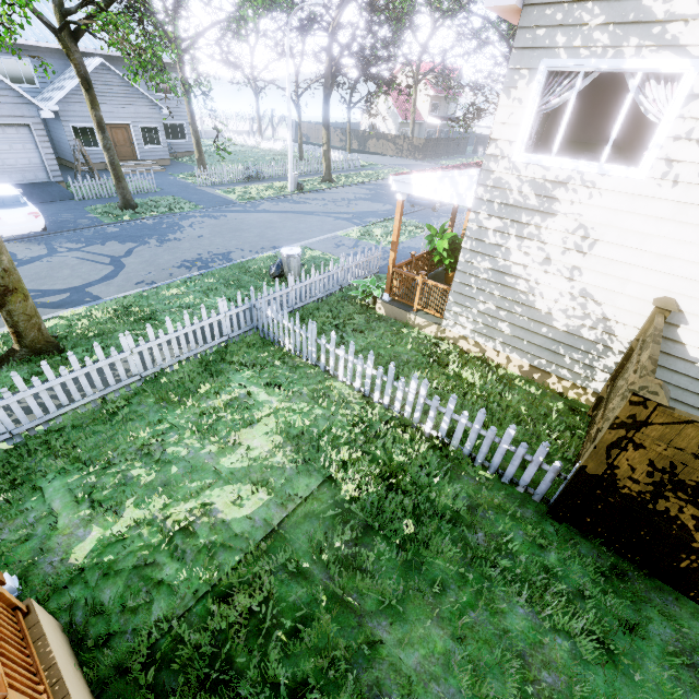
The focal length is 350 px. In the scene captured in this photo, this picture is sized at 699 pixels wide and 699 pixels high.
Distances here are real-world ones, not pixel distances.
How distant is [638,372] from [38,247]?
17410 millimetres

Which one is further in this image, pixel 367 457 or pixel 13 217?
pixel 13 217

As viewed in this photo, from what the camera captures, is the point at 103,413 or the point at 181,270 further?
the point at 181,270

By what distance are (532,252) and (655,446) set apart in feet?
13.2

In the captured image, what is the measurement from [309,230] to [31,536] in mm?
14246

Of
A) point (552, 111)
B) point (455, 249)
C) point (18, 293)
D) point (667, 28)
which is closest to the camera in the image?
point (667, 28)

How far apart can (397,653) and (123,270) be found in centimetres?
1249

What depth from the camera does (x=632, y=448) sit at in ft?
13.2

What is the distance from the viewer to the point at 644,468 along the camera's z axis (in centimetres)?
404

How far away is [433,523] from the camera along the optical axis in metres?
4.88

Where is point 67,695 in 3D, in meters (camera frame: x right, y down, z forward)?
(-2.24, 2.74, 2.77)

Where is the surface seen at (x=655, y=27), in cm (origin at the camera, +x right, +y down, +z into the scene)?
(404, -424, 461)

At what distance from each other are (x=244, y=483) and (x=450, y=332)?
579 cm

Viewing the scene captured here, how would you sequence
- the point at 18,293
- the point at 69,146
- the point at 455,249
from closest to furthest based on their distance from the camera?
the point at 18,293, the point at 455,249, the point at 69,146

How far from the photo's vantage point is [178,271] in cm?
1168

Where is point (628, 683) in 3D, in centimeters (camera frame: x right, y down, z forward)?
(291, 348, 365)

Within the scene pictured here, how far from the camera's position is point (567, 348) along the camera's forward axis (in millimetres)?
6965

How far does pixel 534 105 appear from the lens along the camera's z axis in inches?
226

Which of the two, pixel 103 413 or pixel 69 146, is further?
pixel 69 146

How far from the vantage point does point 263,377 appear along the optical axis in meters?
7.25

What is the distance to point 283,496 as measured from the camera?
5078 mm

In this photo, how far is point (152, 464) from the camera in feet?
17.7

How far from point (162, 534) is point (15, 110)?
70.0 ft
